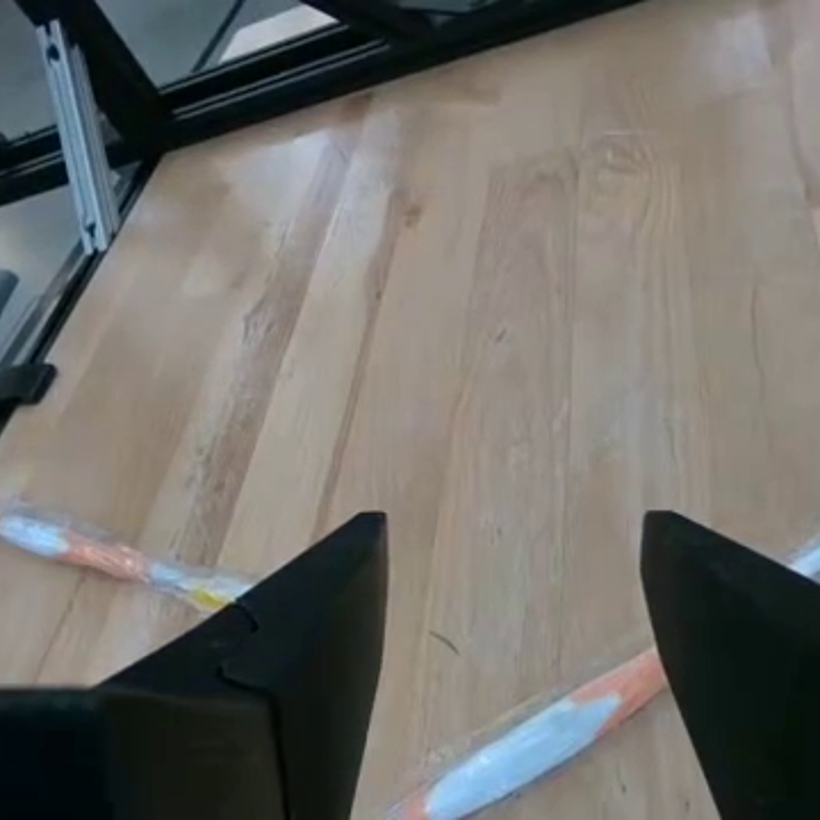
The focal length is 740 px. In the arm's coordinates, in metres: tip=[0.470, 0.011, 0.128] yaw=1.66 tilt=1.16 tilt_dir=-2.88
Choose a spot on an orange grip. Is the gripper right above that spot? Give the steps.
Orange grip: at (632, 682)
Spot straight below the gripper: (653, 781)
Gap right in the image ≈ -0.001 m
Gap up in the image ≈ 0.025 m
Image right, in the arm's axes = (cos(yaw), sin(yaw)) = (cos(1.66), sin(1.66)) = (-0.089, 0.996)
Image up, in the arm's axes = (-sin(yaw), cos(yaw)) = (-0.996, -0.089)
Move = gap right · image right + gap up · image up = -0.001 · (-0.089, 0.996) + 0.025 · (-0.996, -0.089) = (-0.025, -0.003) m
Target = tip + move = (0.470, 0.011) + (-0.025, -0.003) = (0.445, 0.008) m
Distance to move = √((-0.025)² + (-0.003)²) = 0.025 m
Lined up (within 0.02 m)? 0.025 ≥ 0.02, so no
